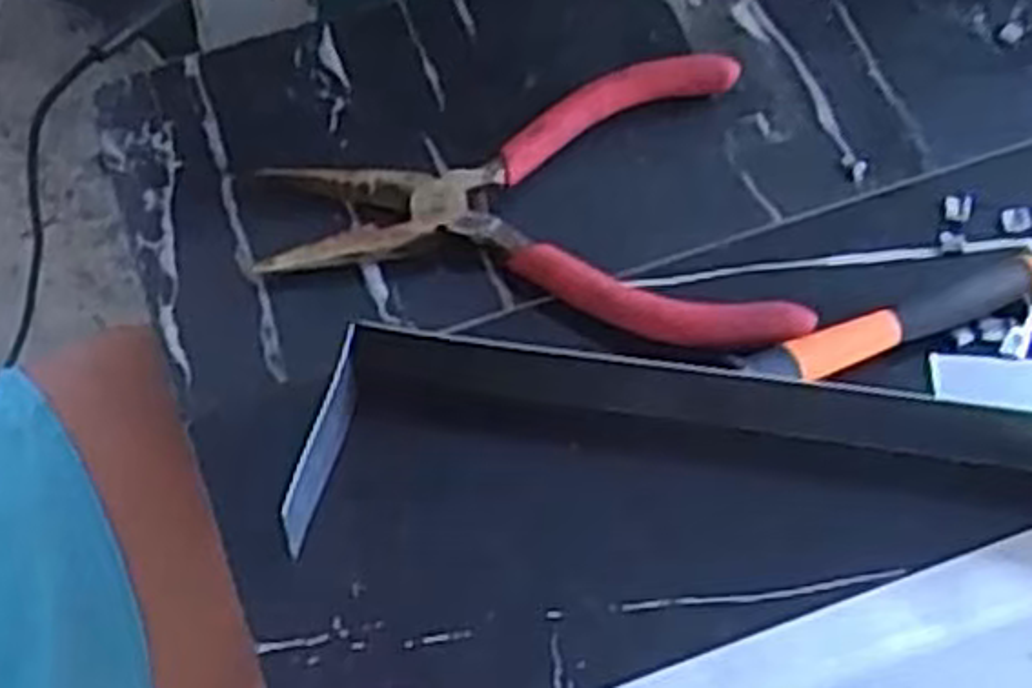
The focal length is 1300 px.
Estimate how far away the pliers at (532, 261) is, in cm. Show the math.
Opposite edges: (264, 177), (713, 53)
True span across the line of sight ≈ 13.1 cm
Span in the image = √((713 - 264)² + (177 - 53)²) = 466 px
Distance = focal length × true span / span in the image = 1300 × 13.1 / 466 = 36.5 cm
